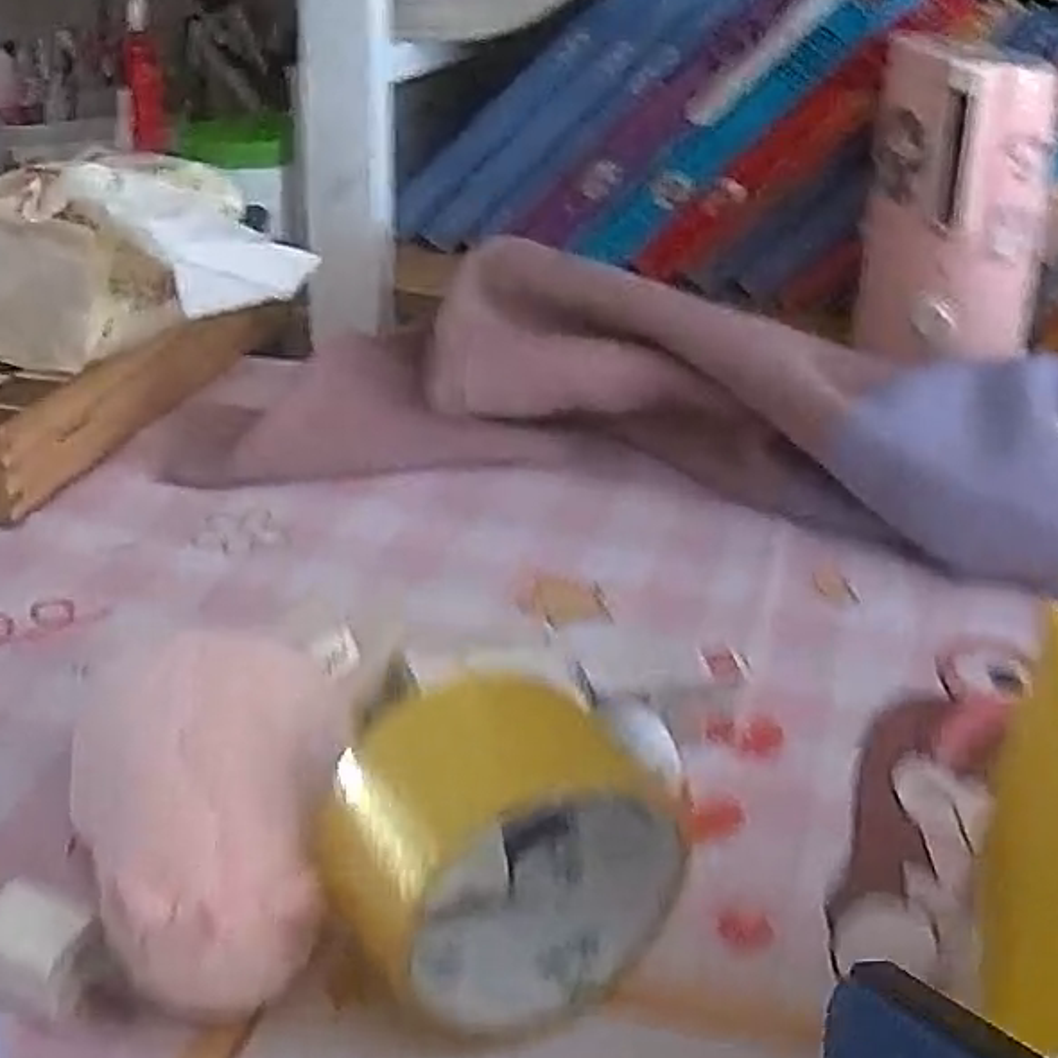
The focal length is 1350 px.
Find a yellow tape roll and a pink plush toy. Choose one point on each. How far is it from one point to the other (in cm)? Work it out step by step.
Yellow tape roll: pixel (501, 859), depth ≈ 31.2 cm
Pink plush toy: pixel (212, 737), depth ≈ 33.1 cm
Offset across the image ≈ 7.5 cm
Depth offset = 33.1 − 31.2 = 1.9 cm
Straight-line distance = √(offset across the image² + depth offset²) = √(7.5² + 1.9²) = 7.7 cm
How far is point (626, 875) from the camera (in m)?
0.323
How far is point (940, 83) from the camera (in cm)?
51.4
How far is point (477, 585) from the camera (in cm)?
51.9
